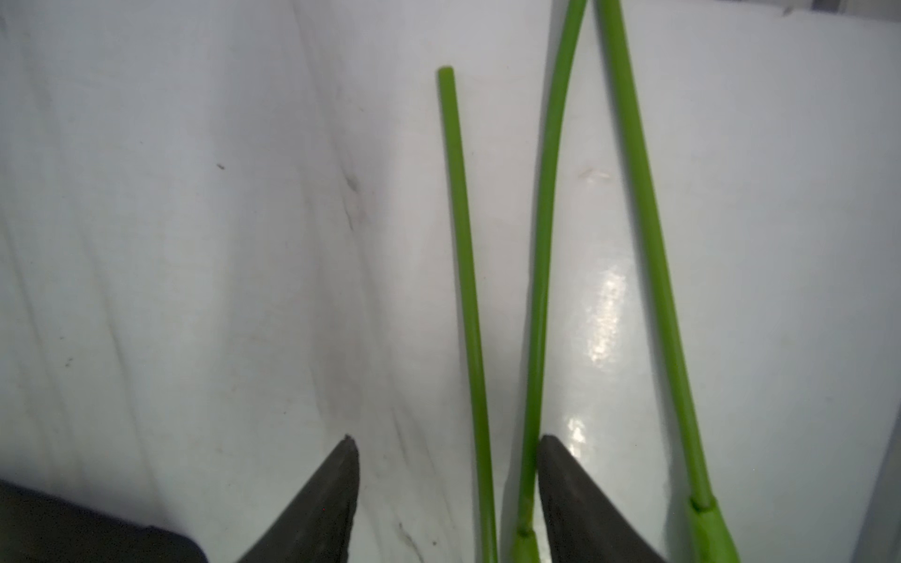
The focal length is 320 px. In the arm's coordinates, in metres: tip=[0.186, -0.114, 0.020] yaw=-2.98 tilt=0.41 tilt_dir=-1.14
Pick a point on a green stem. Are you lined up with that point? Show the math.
Green stem: pixel (446, 73)
Spot straight below the gripper: (451, 431)
Offset right in the picture ~ -0.003 m
Offset up in the picture ~ 0.108 m
Picture right, in the arm's axes = (cos(yaw), sin(yaw)) = (cos(-2.98), sin(-2.98)) = (-0.987, -0.161)
Picture up, in the arm's axes = (-sin(yaw), cos(yaw)) = (0.161, -0.987)
Move = offset right * picture right + offset up * picture up = -0.003 * (-0.987, -0.161) + 0.108 * (0.161, -0.987) = (0.020, -0.106) m
Target = tip + move = (0.186, -0.114) + (0.020, -0.106) = (0.206, -0.220) m
Length of the move = sqrt(0.020**2 + (-0.106)**2) = 0.108 m
Lined up (within 0.02 m)? 0.108 >= 0.02, so no
